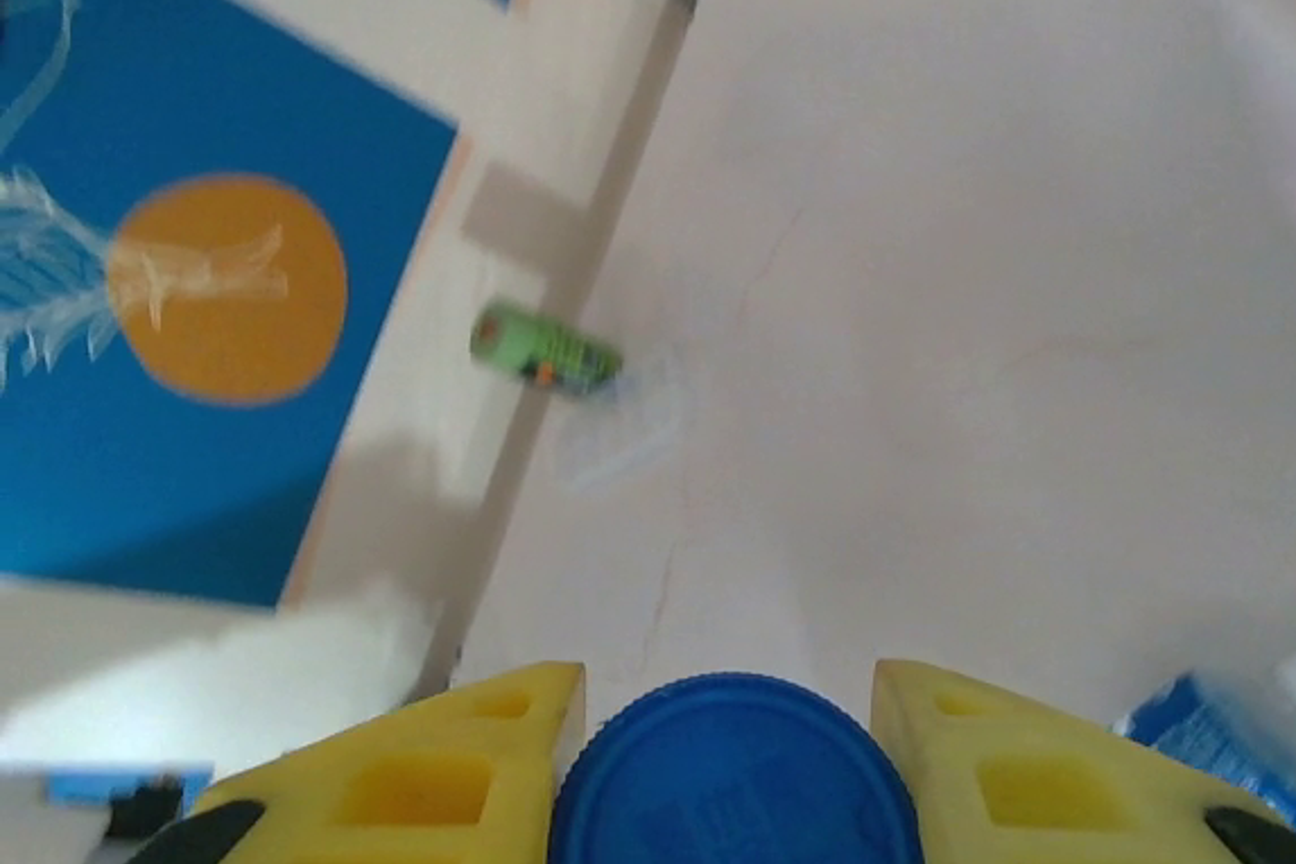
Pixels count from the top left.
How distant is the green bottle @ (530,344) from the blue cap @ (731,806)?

58.3 cm

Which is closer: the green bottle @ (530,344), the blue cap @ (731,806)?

The blue cap

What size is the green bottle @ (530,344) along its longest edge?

10.7 cm

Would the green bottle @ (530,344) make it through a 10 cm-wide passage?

Yes

